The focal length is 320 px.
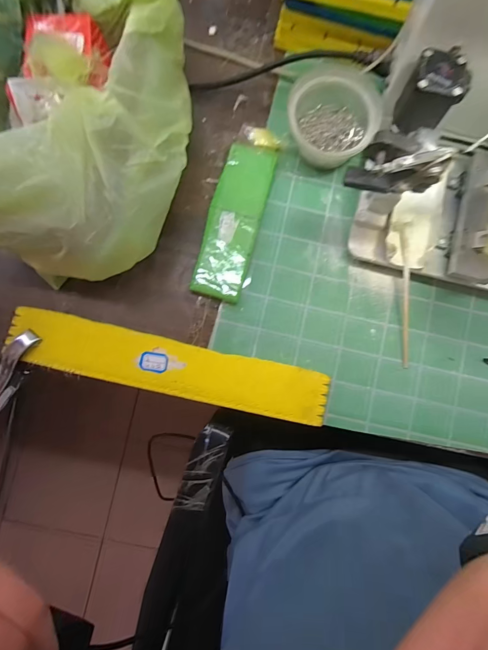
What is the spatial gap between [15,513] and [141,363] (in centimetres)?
115.4

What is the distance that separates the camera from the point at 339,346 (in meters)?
0.36

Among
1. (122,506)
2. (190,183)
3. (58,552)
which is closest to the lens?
(190,183)

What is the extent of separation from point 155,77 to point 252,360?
0.29 metres

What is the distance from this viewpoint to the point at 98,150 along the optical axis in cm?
28.9

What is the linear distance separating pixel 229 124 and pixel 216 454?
40.0cm

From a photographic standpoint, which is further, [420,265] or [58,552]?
[58,552]

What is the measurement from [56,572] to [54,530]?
201mm

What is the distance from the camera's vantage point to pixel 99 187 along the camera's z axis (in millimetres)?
294

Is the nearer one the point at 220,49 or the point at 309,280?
the point at 309,280

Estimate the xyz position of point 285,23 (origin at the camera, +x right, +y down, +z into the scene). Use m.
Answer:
(0.051, -0.357, 0.402)

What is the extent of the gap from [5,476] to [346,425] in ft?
3.92

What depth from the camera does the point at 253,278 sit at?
37.4 centimetres

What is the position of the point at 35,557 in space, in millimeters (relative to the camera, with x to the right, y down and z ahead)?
(-791, 894, 1239)

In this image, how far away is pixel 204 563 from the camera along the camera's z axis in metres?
0.42

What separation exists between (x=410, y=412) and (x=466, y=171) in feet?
0.92

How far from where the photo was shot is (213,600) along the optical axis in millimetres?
421

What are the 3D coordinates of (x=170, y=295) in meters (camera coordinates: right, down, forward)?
(-0.082, -0.032, 0.377)

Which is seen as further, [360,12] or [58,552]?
[58,552]

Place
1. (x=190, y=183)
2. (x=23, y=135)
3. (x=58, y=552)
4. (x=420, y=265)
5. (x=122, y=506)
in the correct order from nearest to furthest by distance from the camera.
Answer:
(x=23, y=135) → (x=420, y=265) → (x=190, y=183) → (x=122, y=506) → (x=58, y=552)

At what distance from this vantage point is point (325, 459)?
0.42m

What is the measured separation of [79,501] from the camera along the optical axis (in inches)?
56.18

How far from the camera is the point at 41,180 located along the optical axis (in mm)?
275
